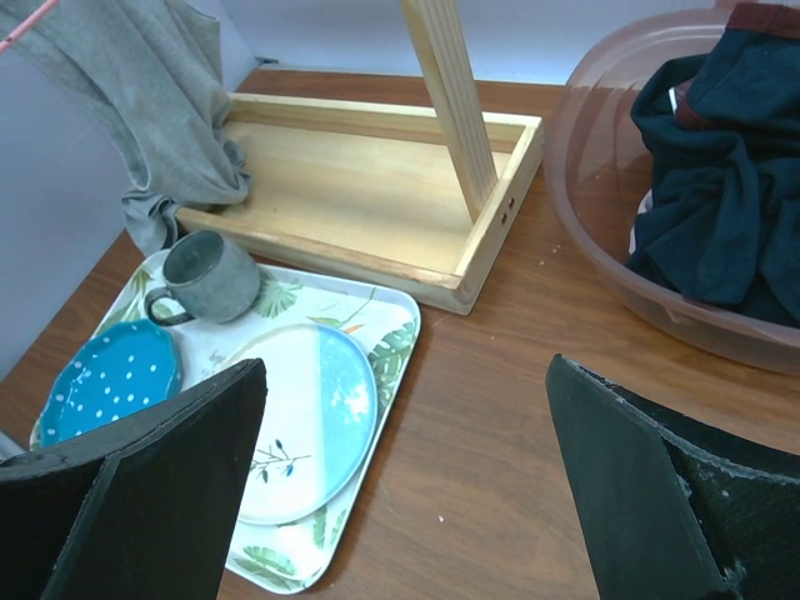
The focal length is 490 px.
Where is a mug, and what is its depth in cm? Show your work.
Pixel: (213, 278)
Edges: (163, 266), (247, 309)
Span in the image = sqrt((247 - 163)**2 + (309 - 266)**2) = 94 px
Actual span ~ 10.5 cm
Depth = focal length * actual span / span in the image = 490 * 10.5 / 94 = 54.7 cm
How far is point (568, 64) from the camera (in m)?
0.647
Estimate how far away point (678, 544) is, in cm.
7.8
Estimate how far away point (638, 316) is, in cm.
45.6
